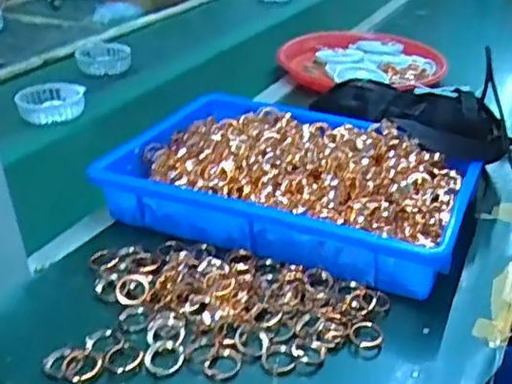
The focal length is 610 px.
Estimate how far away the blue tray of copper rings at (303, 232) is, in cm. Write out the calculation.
Endpoints: (89, 165), (452, 259)
Actual size: about 40.2 cm
Size in pixels = sqrt((452 - 89)^2 + (259 - 165)^2) = 375 px
Depth = focal length * actual size / size in pixels = 610 * 40.2 / 375 = 65.4 cm
